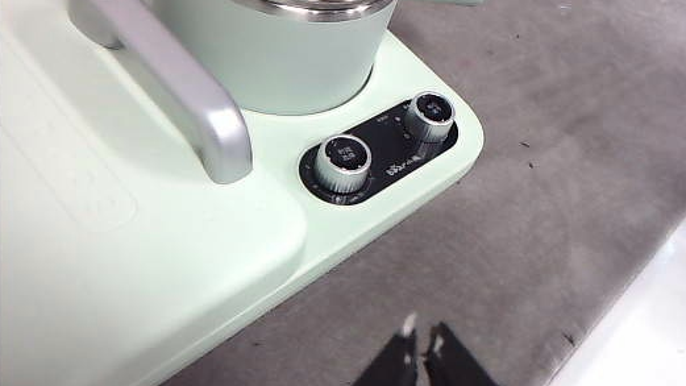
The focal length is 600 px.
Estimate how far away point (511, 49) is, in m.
0.627
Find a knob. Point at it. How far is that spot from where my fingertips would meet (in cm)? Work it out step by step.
Where the fingertips would meet: pixel (428, 344), depth ≈ 12.3 cm
Knob: pixel (344, 157), depth ≈ 36.7 cm
Forward = object depth - fingertip depth = 36.7 - 12.3 = 24.4 cm
Right of the fingertips ≈ -5.0 cm
Down from the fingertips ≈ -5.7 cm
Total distance = sqrt(forward^2 + right^2 + down^2) = sqrt(24.4^2 + (-5.0)^2 + (-5.7)^2) = 25.6 cm
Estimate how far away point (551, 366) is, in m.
0.417
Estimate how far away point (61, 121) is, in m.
0.301
